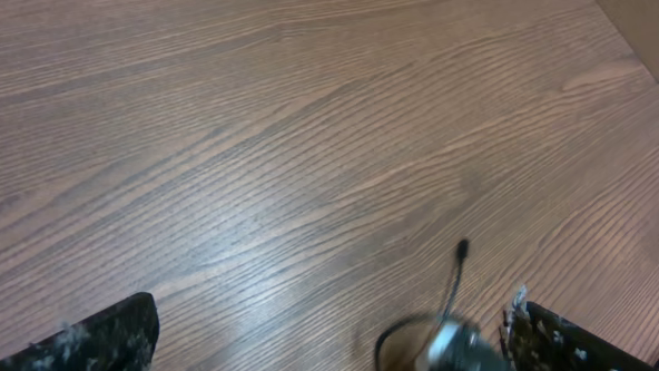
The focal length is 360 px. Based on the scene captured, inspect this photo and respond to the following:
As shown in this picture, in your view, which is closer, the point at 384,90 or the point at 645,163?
the point at 384,90

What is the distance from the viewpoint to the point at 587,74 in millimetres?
600

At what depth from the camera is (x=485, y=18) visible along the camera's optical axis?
1.863 feet

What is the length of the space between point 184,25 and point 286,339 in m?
0.346

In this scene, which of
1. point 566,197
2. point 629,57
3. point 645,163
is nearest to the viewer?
point 566,197

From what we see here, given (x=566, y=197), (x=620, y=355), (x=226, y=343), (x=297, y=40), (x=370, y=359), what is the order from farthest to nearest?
(x=566, y=197) > (x=297, y=40) > (x=370, y=359) > (x=226, y=343) > (x=620, y=355)

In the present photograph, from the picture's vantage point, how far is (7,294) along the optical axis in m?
0.279

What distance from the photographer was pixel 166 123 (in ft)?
1.180

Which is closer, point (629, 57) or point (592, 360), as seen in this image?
point (592, 360)

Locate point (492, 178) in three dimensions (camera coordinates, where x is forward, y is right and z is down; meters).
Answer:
(0.460, 0.210, -0.009)

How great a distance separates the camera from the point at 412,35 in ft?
1.653

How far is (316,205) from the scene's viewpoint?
37.7cm

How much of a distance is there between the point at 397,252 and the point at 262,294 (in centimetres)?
14.8

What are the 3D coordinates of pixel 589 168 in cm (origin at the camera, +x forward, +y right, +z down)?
(52.3, 38.7, -2.5)

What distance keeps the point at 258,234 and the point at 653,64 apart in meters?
0.785

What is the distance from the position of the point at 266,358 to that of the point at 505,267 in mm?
289

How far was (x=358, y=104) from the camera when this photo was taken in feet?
1.433

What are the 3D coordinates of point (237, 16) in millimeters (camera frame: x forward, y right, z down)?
(427, -108, -199)

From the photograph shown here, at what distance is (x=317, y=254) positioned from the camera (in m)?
0.360

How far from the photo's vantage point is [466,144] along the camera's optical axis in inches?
18.37

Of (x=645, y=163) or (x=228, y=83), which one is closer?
(x=228, y=83)

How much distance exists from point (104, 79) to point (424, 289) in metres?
0.386

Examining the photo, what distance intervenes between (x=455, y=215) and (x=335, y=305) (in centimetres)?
18.2
